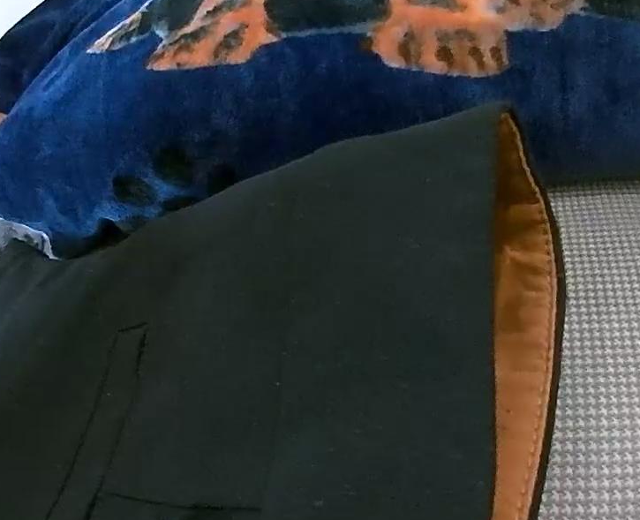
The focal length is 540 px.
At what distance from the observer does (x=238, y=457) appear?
10.2 centimetres

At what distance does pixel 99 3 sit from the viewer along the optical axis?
11.92 inches

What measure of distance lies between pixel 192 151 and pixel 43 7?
0.790ft

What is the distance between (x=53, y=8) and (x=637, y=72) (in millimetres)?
362

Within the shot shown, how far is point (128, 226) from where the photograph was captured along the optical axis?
24.9cm

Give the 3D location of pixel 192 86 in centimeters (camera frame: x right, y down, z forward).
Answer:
(-5.1, -7.4, 21.4)

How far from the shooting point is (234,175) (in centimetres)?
22.0

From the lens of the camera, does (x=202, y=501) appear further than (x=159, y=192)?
No

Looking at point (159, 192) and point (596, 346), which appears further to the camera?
point (159, 192)

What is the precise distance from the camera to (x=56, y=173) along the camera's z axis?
25.2cm

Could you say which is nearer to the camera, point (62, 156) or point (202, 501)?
point (202, 501)

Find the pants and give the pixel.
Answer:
(298, 327)

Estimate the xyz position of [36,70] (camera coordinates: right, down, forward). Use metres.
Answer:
(-0.183, -0.138, 0.313)

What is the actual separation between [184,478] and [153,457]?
0.048ft

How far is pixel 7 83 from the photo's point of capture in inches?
12.74

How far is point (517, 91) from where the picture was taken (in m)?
0.168

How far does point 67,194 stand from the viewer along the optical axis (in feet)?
0.831

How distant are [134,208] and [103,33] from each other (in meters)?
0.105
